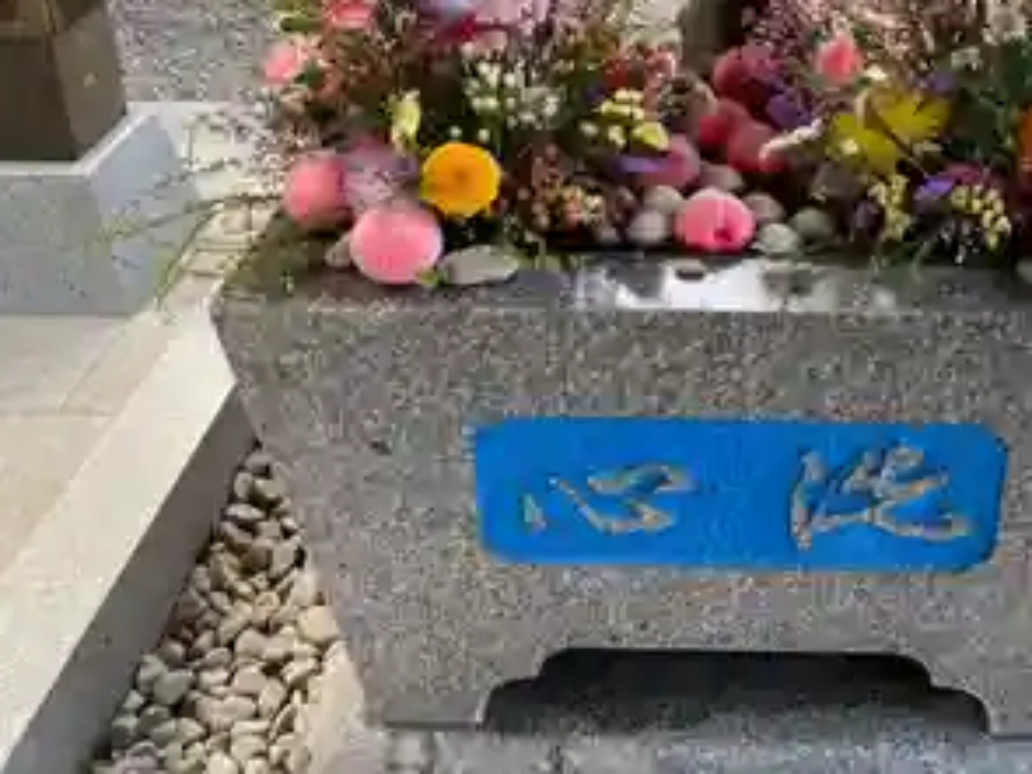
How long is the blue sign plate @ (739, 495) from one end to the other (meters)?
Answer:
Around 0.4 m.
